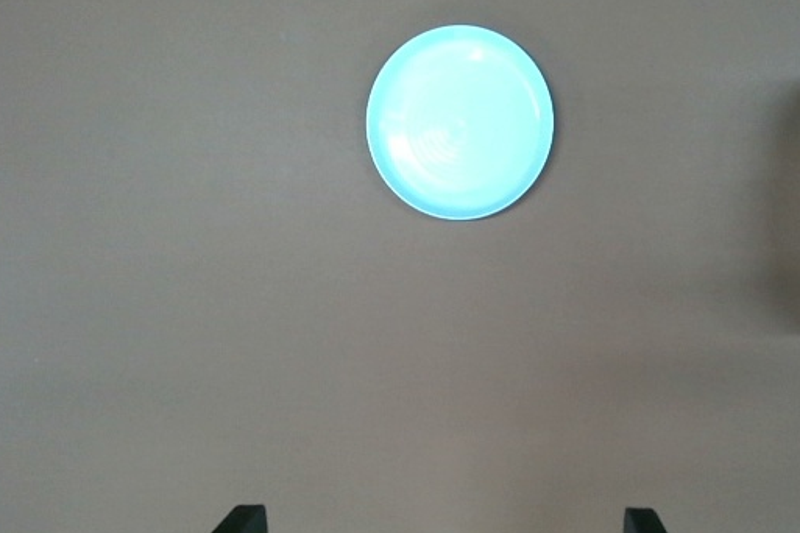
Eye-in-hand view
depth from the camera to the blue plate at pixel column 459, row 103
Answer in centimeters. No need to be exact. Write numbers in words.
Sixty centimetres

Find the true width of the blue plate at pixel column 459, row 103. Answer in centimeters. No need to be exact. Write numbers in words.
Eighteen centimetres

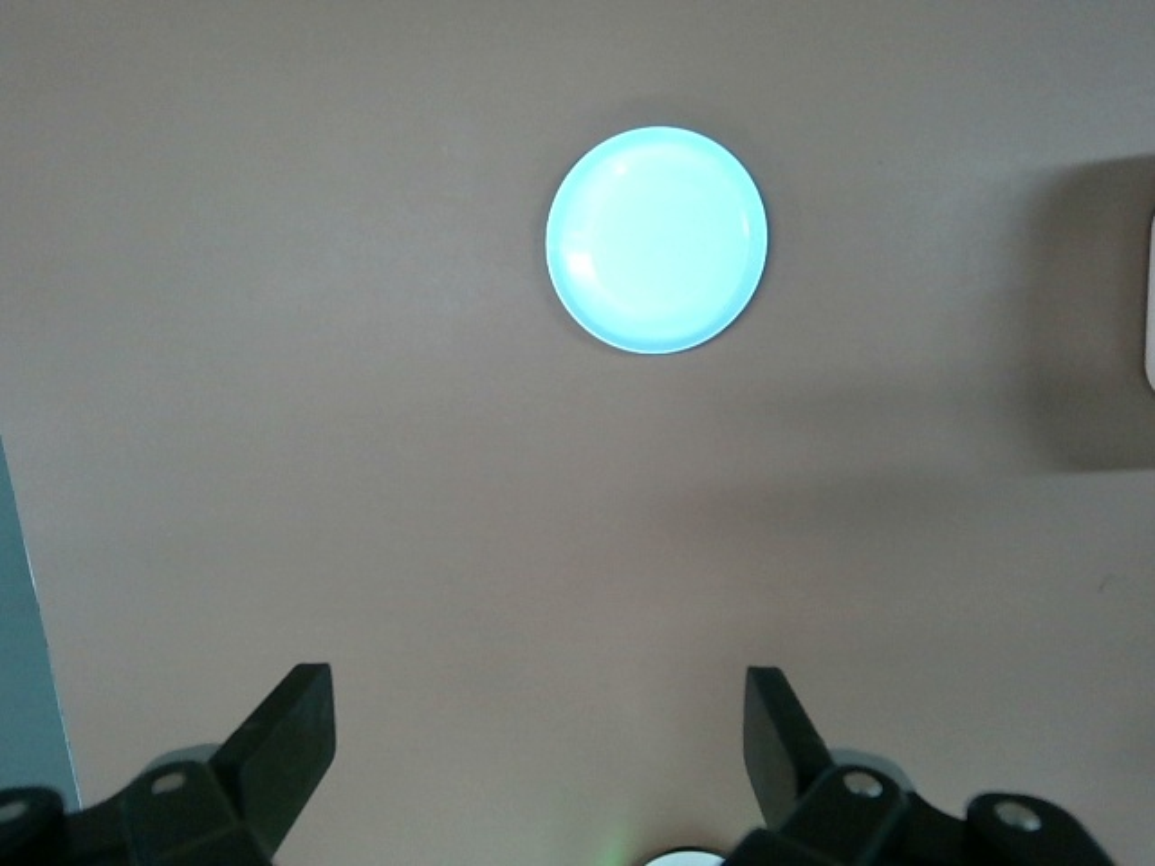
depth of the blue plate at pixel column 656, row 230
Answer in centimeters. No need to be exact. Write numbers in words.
Fifty-nine centimetres

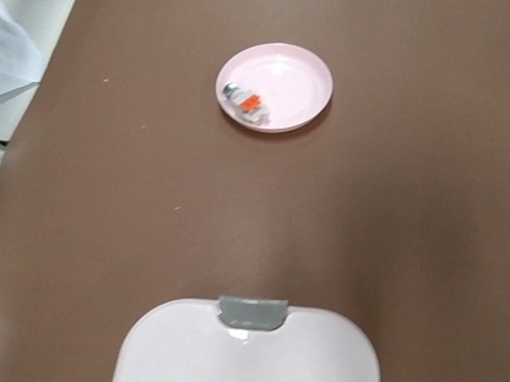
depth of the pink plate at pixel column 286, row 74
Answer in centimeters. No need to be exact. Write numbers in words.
Seventy-eight centimetres

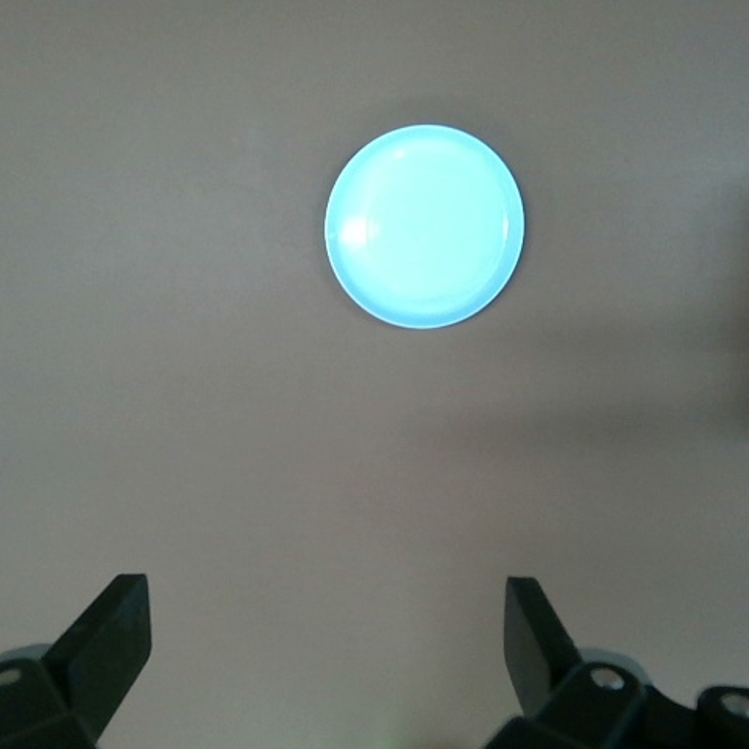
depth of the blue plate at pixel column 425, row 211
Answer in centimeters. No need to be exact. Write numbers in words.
Fifty-seven centimetres

